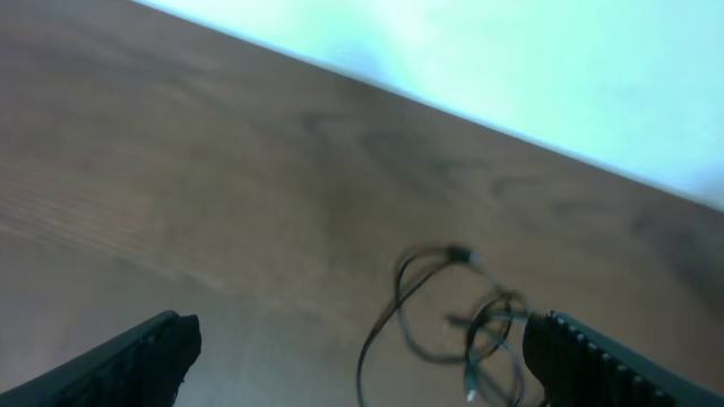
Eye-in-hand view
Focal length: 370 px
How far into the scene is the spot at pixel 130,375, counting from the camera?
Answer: about 6.8 cm
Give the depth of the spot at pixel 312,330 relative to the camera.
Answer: about 42.3 cm
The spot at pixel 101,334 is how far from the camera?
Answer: about 37.8 cm
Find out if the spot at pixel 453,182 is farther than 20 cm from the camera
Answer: yes
